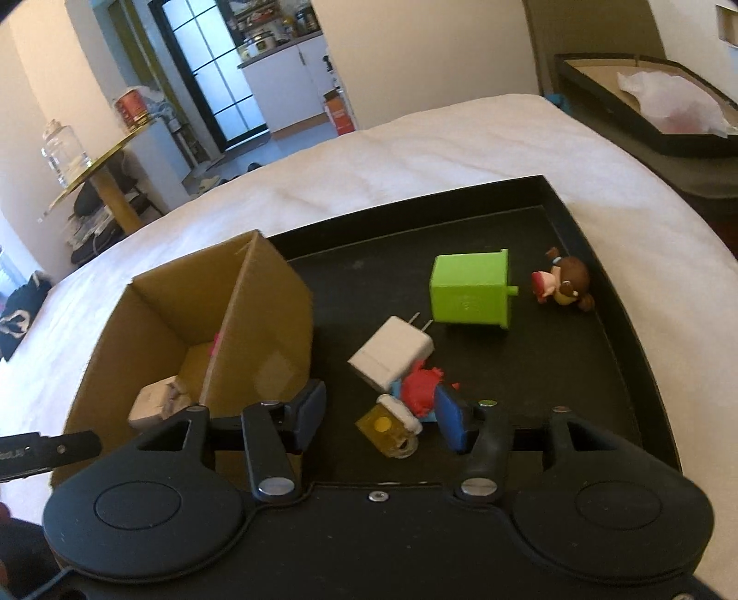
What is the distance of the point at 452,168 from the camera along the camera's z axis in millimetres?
411

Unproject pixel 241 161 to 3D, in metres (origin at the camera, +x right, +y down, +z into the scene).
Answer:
(-1.120, -1.153, 2.445)

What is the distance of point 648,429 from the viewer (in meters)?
0.142

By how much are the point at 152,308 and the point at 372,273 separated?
0.206 m

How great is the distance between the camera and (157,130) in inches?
85.26

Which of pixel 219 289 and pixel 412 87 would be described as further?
pixel 412 87

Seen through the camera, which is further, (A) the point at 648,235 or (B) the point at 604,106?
(B) the point at 604,106

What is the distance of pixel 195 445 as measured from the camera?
6.7cm

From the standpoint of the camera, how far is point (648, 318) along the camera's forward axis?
0.189m

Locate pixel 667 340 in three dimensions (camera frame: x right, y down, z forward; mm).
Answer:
(196, 25, 173)

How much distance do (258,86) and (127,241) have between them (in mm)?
2117

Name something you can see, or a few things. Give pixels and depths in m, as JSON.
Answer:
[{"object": "black tray", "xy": [646, 369], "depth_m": 0.150}]

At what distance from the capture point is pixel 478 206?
30.3 centimetres

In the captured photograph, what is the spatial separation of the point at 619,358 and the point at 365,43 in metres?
1.512

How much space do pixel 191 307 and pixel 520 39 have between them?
167.5 centimetres

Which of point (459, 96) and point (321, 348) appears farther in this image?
point (459, 96)

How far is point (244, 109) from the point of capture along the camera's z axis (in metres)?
2.640

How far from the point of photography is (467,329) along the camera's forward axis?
236 millimetres
